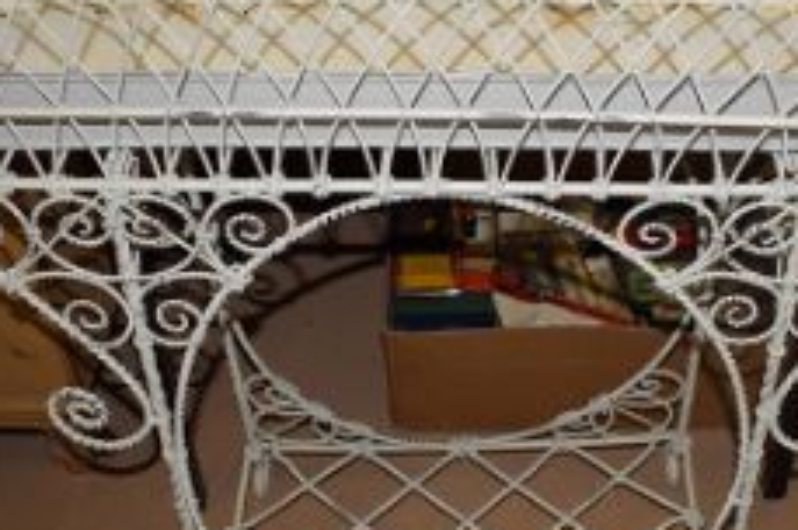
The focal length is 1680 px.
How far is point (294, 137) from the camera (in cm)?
102.2
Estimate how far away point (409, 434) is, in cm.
155.5
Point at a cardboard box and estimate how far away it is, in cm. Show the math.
Location: (520, 374)
Edges: (388, 378), (716, 371)
Size in the image = √((716 − 388)² + (378 − 371)²) = 328 px
Physical size ≈ 29.1 cm
Depth = focal length × physical size ÷ size in the image = 1680 × 29.1 ÷ 328 = 149.0 cm
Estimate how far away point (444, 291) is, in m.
1.497
